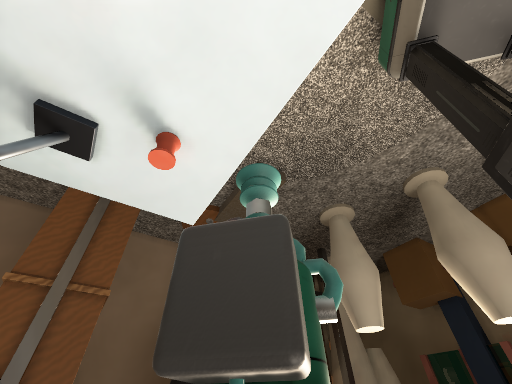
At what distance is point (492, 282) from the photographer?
3.853 feet

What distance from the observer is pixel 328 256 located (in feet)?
8.41

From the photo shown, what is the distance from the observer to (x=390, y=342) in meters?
2.53

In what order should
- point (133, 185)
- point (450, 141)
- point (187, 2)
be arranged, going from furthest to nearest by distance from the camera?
point (450, 141), point (133, 185), point (187, 2)

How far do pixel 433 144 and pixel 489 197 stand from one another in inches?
34.17

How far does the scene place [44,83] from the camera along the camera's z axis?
1.401 feet

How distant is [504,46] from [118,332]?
2.50m

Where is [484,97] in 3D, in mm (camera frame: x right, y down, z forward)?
(561, -232, 602)

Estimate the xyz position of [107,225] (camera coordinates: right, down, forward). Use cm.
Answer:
(-89.9, 20.3, 148.5)

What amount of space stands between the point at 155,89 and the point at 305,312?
0.47m

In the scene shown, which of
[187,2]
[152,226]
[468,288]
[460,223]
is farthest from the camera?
[152,226]

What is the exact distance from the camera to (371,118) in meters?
1.36

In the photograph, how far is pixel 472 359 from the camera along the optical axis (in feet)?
6.00

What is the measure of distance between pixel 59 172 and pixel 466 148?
6.648 ft

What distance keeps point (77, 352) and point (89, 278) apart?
33.1cm

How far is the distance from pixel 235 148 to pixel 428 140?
1.45m

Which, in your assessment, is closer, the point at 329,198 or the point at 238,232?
the point at 238,232

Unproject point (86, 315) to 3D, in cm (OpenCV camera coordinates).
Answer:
(-82.1, 59.8, 118.9)

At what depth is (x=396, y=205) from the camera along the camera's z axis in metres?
1.94

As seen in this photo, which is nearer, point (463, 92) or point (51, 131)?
point (51, 131)

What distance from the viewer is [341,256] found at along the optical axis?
165.2 centimetres

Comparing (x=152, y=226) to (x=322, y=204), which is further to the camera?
(x=152, y=226)

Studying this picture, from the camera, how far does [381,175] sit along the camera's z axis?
1.69 meters
